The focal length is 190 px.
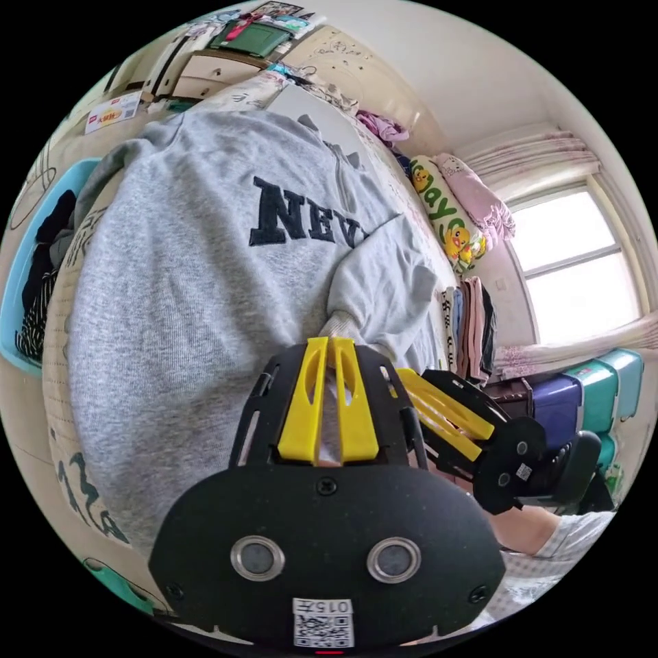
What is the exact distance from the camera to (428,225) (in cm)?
102.8

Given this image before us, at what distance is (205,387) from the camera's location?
0.12 metres

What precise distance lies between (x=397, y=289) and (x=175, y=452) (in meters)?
0.39

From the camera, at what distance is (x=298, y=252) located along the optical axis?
209mm

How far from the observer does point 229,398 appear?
0.425ft

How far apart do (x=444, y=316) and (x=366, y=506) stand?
77.3 cm

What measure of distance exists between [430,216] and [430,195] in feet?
0.59

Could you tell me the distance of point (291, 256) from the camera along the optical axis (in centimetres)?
20.0

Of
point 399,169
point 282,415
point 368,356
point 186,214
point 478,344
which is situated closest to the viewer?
point 282,415

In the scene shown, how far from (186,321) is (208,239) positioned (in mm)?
80

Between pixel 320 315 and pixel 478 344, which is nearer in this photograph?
pixel 320 315

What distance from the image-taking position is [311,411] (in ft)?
0.25

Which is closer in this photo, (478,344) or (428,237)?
(478,344)

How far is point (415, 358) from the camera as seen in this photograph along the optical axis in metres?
0.34

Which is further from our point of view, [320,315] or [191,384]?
[320,315]

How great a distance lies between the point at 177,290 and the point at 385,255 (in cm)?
36.0

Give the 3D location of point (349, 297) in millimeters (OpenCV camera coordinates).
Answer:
(20, -44, 220)

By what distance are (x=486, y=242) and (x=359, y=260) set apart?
1488 mm

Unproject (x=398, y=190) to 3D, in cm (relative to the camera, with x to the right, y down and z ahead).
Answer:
(33.1, -71.3, 75.5)

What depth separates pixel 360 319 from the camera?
21.8 cm

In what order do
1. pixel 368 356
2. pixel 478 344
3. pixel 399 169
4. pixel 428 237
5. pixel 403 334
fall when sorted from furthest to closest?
pixel 399 169 → pixel 428 237 → pixel 478 344 → pixel 403 334 → pixel 368 356

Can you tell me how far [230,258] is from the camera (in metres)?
0.15

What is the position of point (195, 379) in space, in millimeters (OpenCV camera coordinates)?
(-98, 32, 116)
